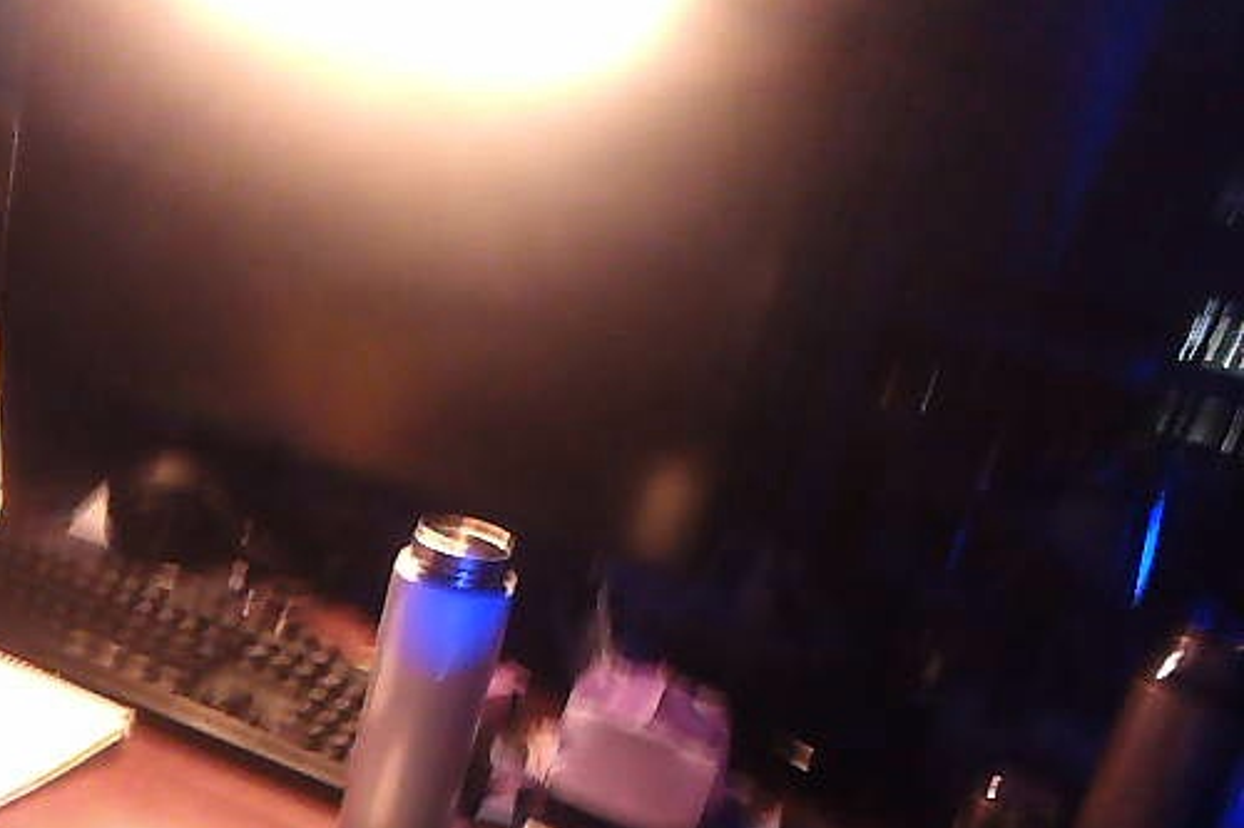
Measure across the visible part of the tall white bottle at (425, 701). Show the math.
Real size ≈ 6.4 cm
Endpoints: (368, 687), (479, 715)
Size in pixels = √((479 - 368)² + (715 - 687)²) = 114 px
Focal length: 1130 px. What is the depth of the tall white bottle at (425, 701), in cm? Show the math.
Distance = focal length × real size / size in pixels = 1130 × 6.4 / 114 = 63.4 cm
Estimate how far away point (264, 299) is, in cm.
100.7
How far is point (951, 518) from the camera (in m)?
0.907
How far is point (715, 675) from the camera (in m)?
1.000
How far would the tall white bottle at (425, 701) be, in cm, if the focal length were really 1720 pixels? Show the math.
Distance = focal length × real size / size in pixels = 1720 × 6.4 / 114 = 96.6 cm
